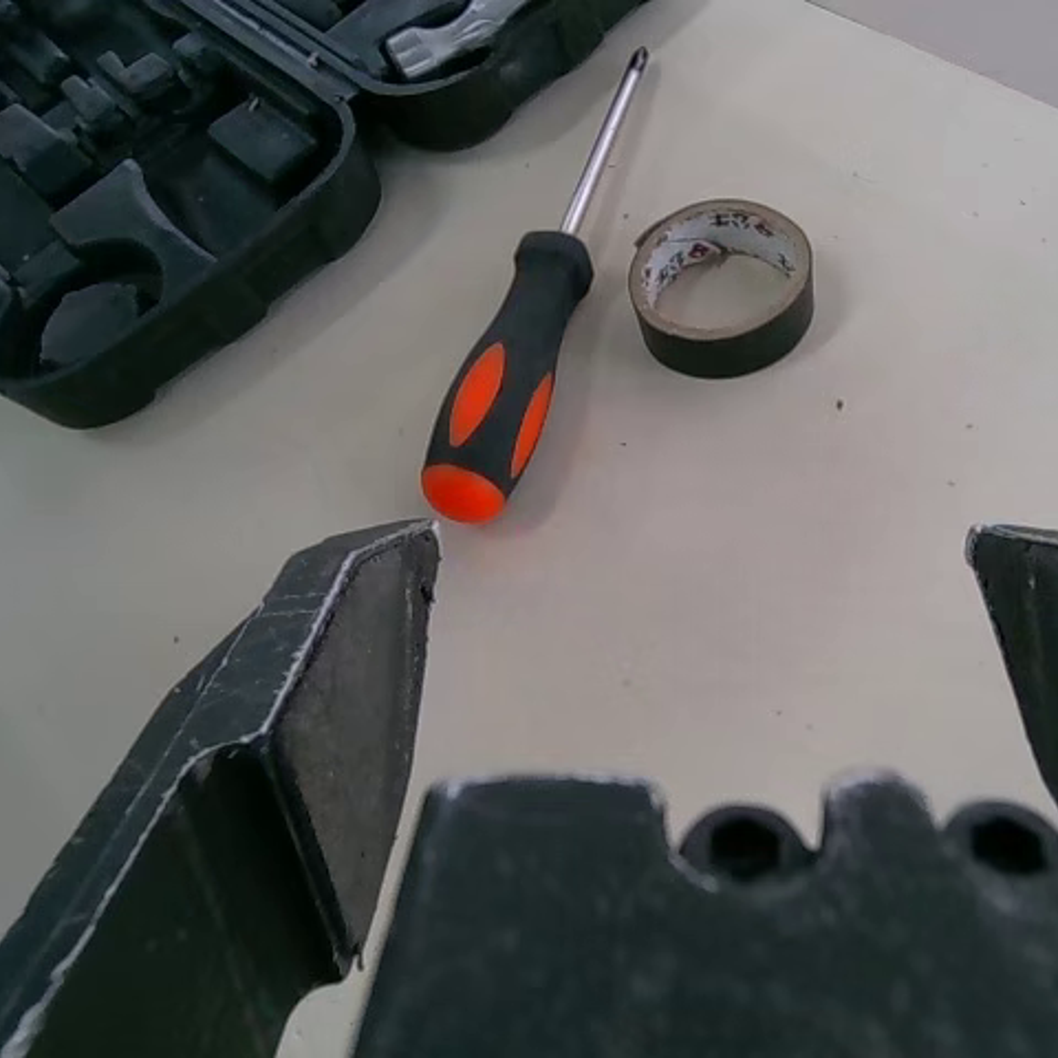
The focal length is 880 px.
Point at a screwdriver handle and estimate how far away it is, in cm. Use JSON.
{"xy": [492, 417], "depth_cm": 22.4}
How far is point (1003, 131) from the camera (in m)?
0.269
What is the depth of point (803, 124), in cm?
28.4
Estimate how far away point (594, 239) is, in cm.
27.7
